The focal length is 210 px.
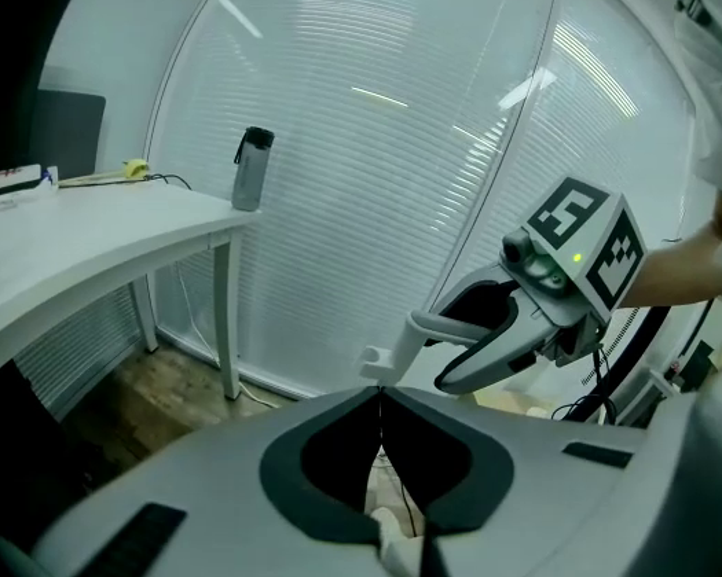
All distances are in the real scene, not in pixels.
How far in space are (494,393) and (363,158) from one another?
104.4 cm

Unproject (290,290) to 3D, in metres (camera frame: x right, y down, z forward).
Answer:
(-0.239, 0.007, 0.702)

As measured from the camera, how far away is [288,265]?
26.28 inches

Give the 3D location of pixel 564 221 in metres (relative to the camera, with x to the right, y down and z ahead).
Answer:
(0.143, -0.048, 0.103)

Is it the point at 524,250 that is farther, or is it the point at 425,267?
the point at 425,267

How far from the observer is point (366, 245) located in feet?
1.999

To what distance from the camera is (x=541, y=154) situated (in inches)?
16.62

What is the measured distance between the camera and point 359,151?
1.666 feet

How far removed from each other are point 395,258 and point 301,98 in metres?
0.549

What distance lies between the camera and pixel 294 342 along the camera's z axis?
0.788m

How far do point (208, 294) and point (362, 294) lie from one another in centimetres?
59.4

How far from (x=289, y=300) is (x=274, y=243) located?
198mm

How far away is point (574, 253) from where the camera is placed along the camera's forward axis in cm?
9.1

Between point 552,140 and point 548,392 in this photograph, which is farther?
point 548,392

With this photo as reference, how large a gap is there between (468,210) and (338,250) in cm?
40.2

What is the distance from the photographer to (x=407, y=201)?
545 millimetres

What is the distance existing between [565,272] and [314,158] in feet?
2.036

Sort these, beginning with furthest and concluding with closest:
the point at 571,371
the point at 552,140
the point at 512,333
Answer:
the point at 571,371, the point at 552,140, the point at 512,333

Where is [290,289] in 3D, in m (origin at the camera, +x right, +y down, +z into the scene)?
(-0.238, 0.003, 0.699)

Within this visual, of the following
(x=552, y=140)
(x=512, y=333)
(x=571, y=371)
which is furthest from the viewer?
(x=571, y=371)

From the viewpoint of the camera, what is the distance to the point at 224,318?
0.596 m

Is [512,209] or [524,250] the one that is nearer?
[524,250]

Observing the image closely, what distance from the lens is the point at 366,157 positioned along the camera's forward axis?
1.680 ft
